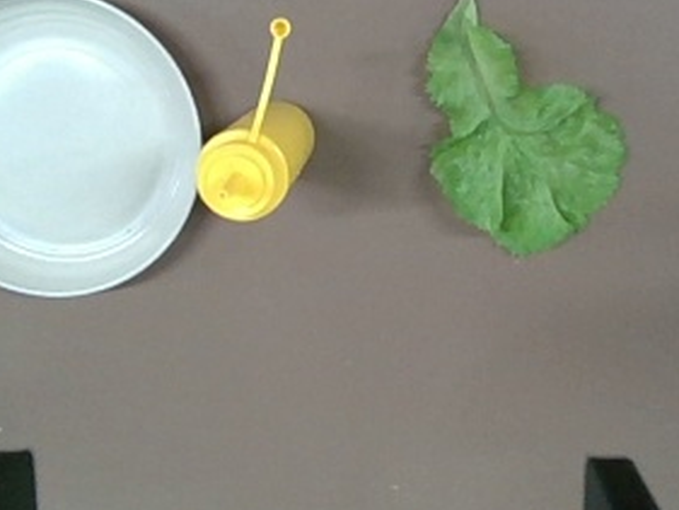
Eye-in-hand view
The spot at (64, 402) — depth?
26.5 in
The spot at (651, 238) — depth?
24.1 in
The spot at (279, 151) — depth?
18.4 in
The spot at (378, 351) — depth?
25.5 in
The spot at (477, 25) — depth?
22.7 in
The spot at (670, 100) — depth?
23.1 in
